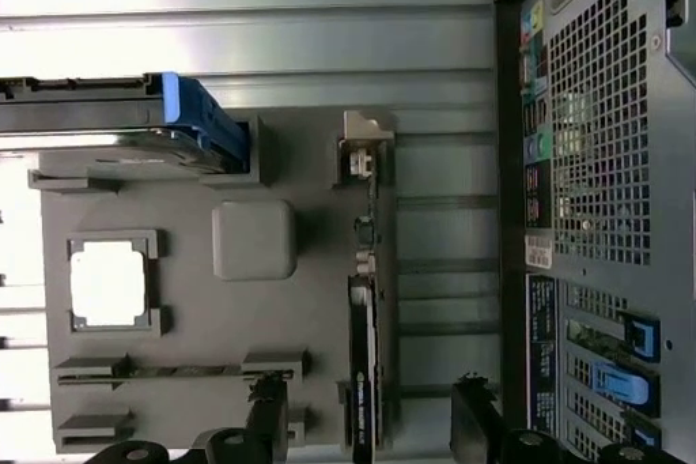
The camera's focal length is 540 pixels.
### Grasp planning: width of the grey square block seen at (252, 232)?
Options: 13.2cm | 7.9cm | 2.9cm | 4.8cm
2.9cm

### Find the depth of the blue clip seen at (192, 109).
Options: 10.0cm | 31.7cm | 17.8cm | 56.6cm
17.8cm

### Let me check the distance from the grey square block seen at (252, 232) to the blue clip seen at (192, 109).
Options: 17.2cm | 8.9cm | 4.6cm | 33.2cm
4.6cm

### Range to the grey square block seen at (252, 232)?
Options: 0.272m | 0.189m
0.189m

